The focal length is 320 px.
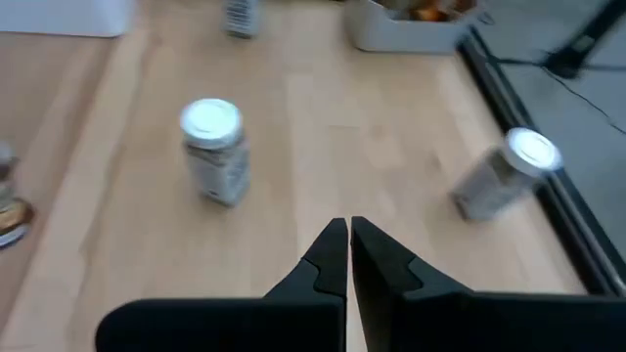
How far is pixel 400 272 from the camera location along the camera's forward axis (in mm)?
68

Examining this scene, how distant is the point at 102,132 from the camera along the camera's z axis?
0.35m

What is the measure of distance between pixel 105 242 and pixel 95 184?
6.8 centimetres

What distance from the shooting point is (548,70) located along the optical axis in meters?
2.12

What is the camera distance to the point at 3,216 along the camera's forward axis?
10.26 inches

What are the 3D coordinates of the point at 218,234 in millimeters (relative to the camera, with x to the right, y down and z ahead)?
(-94, 56, 309)

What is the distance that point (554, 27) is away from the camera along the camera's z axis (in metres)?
2.49

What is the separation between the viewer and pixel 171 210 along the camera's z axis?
0.32m

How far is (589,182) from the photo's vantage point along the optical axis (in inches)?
62.94

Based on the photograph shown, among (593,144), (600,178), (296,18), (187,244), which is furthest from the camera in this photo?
(593,144)

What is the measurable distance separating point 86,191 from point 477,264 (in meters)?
0.41

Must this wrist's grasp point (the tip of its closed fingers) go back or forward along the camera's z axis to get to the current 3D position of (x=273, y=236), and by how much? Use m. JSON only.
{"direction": "forward", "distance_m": 0.207}

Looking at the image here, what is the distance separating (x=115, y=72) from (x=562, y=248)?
583mm

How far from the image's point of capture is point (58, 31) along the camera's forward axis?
1.394ft

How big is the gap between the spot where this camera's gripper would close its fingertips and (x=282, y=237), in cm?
21.6

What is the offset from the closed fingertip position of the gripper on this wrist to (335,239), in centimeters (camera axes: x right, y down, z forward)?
(-0.5, -0.1, -2.2)

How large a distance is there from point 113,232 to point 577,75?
275.8cm

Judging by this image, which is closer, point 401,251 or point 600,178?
point 401,251

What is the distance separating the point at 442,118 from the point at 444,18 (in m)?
0.19

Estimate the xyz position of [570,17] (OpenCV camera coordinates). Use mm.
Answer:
(2141, -1342, 2624)

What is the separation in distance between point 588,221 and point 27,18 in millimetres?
730

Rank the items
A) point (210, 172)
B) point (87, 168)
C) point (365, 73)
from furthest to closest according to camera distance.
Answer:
point (365, 73)
point (87, 168)
point (210, 172)

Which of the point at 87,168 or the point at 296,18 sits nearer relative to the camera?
the point at 87,168

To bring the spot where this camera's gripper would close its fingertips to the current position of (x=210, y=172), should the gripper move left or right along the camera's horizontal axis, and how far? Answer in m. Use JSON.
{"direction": "left", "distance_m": 0.102}

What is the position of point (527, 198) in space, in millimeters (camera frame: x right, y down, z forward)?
(264, 26, 389)

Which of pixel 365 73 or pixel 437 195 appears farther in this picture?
pixel 365 73

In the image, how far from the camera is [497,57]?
2.13m
